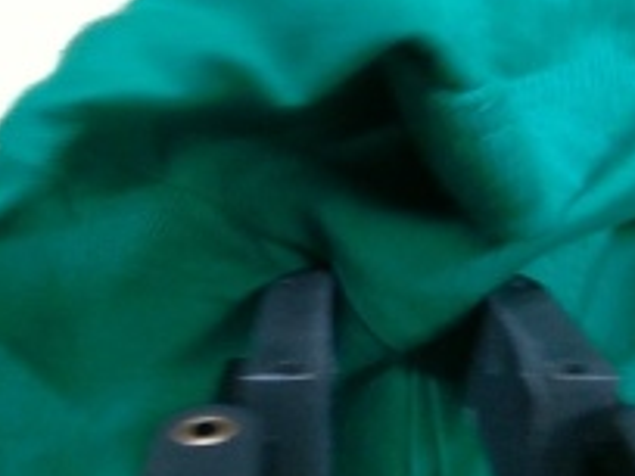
Query: depth from camera for the point at <222, 73>
Answer in metres. Roughly is fine. Reply in plain English.
Result: The distance from the camera to the point at <222, 73> is 0.09 meters.
Query: Where along the depth axis is the point at <508, 427>, counting from the camera? Answer in metres. Roughly is fine. Reply in plain English.
Result: In this image, the depth of the point at <508, 427> is roughly 0.08 meters.
Query: hey which is further back, the point at <38, 415> or the point at <7, 48>
Reply in plain English.
Result: Out of the point at <38, 415> and the point at <7, 48>, the one further from the camera is the point at <7, 48>.
Query: i need the depth for the point at <284, 70>
Answer in metres. Roughly is fine. Reply in plain English.
Result: Along the camera's viewing axis, the point at <284, 70> is 0.09 meters out.
Query: How much distance separates the camera from the point at <122, 216>? Answer in metres. Roughly is fine. Reply in plain English.
Result: Seen from the camera, the point at <122, 216> lies at a depth of 0.10 meters.
Query: please estimate depth for the point at <147, 328>
Answer in metres. Roughly is fine. Reply in plain English.
Result: The point at <147, 328> sits 0.10 meters from the camera.
Query: How distant is the point at <122, 216> from the point at <7, 48>? Answer in metres. Roughly is fine. Reply in plain English.
Result: From the point at <7, 48> to the point at <122, 216> it is 0.07 meters.
